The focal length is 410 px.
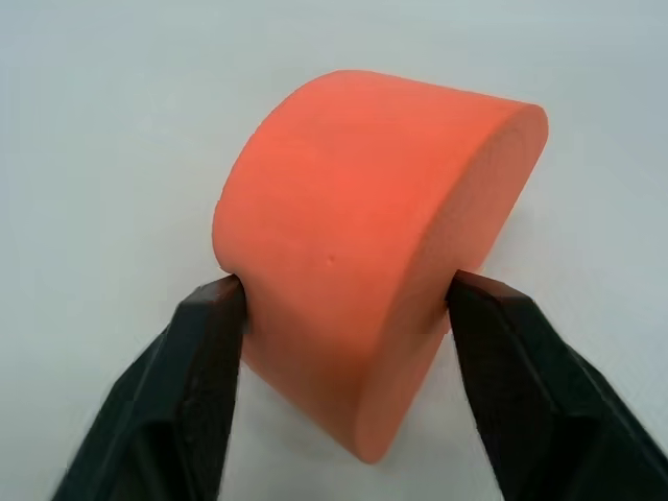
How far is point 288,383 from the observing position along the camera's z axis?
0.09 m

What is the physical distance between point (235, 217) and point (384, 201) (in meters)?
0.04

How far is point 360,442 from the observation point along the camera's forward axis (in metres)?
0.09

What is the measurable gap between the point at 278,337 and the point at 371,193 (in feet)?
0.12

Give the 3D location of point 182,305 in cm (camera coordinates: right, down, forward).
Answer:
(-2.7, 1.0, 7.5)

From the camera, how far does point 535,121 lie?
3.93 inches

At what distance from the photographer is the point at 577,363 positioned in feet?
0.21

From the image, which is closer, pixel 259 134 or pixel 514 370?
pixel 514 370

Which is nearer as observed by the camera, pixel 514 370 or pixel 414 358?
pixel 514 370

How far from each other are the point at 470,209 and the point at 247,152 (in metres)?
0.05

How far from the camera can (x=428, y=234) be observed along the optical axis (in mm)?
72

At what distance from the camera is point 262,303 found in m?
0.09

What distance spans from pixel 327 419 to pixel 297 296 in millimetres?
28

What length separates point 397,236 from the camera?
7.1cm

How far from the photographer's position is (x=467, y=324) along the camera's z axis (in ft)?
0.28

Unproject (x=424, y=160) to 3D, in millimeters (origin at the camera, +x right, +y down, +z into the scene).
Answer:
(18, -17, 77)

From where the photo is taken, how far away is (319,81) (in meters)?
0.10

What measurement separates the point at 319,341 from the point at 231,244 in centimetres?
3.1

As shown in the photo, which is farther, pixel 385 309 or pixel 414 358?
pixel 414 358

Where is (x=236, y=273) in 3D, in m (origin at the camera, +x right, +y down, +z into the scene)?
(-0.020, 0.005, 0.092)

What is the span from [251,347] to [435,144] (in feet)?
0.20
